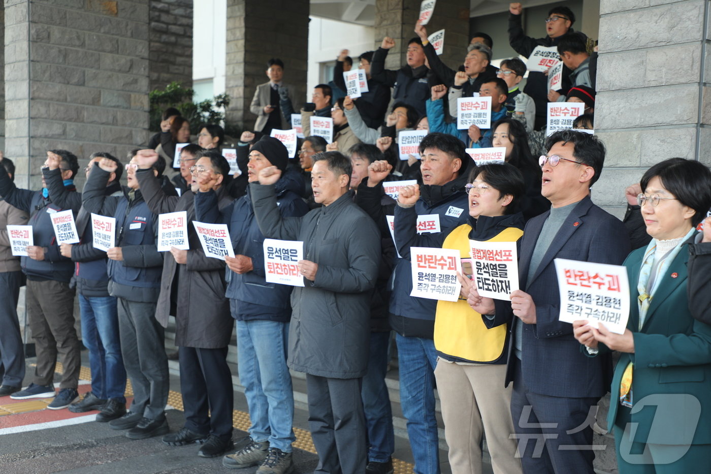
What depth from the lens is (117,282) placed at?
6.01 meters

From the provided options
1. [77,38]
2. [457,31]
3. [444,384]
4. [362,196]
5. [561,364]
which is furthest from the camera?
[457,31]

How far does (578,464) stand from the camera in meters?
3.21

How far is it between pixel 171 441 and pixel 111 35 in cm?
565

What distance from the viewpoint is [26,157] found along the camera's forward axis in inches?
339

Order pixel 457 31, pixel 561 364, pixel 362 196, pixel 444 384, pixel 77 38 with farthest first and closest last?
1. pixel 457 31
2. pixel 77 38
3. pixel 362 196
4. pixel 444 384
5. pixel 561 364

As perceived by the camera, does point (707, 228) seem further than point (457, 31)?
No

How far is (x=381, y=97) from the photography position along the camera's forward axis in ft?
31.0

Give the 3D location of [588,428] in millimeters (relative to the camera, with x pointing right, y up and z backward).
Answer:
(1059, -868, -3250)

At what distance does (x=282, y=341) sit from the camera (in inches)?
202

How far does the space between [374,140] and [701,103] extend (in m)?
4.74

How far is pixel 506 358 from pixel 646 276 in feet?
3.09

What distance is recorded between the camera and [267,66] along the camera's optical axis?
12.8 m

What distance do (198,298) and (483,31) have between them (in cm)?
1254

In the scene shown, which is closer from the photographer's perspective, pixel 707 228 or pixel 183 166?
pixel 707 228

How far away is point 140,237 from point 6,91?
4168mm

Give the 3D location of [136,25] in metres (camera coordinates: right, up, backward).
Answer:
(-2.84, 2.73, -9.25)

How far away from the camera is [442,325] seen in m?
3.92

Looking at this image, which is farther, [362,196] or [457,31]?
[457,31]

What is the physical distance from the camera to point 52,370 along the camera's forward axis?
7.16m

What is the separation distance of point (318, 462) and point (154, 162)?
284 cm

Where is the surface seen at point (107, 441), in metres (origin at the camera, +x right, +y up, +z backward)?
(-2.01, -1.65, -5.78)

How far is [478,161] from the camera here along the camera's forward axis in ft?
16.5
